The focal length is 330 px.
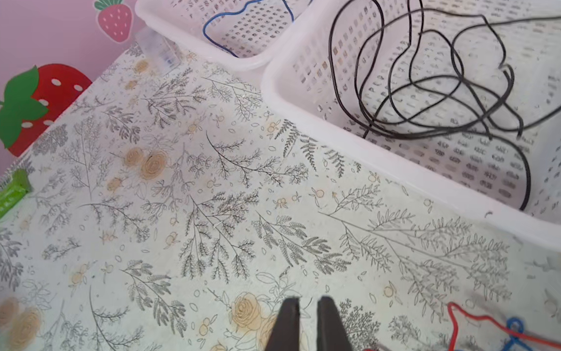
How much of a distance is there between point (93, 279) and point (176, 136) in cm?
17.7

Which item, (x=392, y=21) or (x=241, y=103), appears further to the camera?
(x=241, y=103)

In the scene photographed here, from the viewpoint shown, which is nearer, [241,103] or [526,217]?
[526,217]

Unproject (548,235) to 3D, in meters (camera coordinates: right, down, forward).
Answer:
(0.144, 0.029, 0.168)

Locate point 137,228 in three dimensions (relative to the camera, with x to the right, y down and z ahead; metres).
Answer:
(-0.162, 0.053, 0.406)

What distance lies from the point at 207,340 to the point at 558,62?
0.427 metres

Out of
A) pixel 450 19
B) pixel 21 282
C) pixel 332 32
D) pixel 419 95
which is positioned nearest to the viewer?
pixel 332 32

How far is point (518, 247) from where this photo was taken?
10.25 inches

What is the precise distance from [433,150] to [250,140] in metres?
0.210

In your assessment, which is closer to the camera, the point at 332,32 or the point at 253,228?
the point at 332,32

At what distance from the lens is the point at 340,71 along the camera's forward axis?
0.346m

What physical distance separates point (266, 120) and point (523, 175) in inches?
10.87

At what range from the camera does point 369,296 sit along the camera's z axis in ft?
0.943

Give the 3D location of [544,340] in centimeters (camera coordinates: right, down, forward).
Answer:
(18.9, 10.9, 23.4)

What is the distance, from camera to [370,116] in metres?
0.345

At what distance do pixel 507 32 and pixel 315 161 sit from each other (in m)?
0.260

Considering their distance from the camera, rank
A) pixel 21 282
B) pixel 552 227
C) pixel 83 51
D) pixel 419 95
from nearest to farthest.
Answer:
pixel 552 227, pixel 419 95, pixel 21 282, pixel 83 51

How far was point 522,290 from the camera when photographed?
0.819 ft

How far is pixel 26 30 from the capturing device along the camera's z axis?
535mm

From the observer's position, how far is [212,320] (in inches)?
12.90

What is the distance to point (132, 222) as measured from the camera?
1.350 ft

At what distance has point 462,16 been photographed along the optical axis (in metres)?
0.365

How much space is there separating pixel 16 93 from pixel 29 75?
33 millimetres
